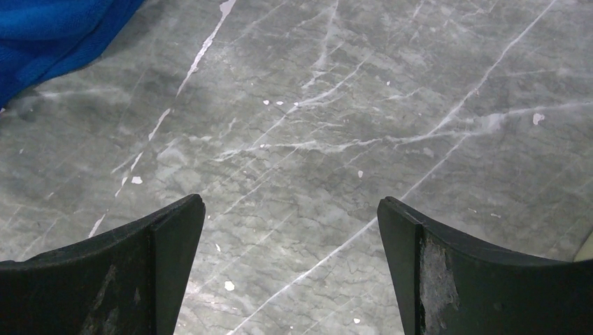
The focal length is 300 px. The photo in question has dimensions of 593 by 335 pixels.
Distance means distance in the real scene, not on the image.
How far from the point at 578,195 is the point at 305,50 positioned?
9.13 inches

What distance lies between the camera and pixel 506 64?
0.234 metres

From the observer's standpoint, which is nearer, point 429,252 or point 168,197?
point 429,252

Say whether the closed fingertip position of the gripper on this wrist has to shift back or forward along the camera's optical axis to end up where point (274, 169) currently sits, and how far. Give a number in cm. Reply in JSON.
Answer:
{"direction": "forward", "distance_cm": 8.7}

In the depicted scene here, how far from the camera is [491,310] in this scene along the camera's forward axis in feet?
0.201

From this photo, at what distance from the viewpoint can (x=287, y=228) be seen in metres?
0.231

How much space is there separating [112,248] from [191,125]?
6.93 inches

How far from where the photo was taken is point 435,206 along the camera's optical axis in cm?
22.5

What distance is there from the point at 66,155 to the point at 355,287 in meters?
0.256

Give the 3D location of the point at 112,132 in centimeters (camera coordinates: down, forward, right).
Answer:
(-2.7, 24.8, -15.6)

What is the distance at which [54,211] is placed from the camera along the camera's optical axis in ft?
0.800

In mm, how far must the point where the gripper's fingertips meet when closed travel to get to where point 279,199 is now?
85

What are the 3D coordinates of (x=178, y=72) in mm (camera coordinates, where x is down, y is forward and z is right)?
(-77, 250, -102)

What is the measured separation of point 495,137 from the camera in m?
0.228

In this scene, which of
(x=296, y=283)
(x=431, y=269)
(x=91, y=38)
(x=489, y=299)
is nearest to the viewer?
(x=489, y=299)

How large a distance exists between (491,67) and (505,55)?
0.048ft

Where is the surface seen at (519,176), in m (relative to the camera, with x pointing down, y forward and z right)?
(0.008, 0.224, 0.162)

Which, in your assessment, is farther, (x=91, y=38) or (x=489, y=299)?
(x=91, y=38)

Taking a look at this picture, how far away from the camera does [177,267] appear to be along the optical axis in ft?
0.390

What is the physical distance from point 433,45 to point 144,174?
9.94 inches

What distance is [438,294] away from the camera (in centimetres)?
8.4

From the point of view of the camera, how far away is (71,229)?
0.241 m

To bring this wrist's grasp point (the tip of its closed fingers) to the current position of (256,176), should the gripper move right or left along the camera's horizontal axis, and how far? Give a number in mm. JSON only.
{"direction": "left", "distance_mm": 29}

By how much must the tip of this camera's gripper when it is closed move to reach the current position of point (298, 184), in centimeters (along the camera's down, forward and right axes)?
(-0.4, 8.5, 0.3)

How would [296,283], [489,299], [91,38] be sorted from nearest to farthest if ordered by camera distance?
[489,299] → [296,283] → [91,38]

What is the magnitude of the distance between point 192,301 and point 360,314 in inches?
4.97

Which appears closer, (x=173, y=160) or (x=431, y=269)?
(x=431, y=269)
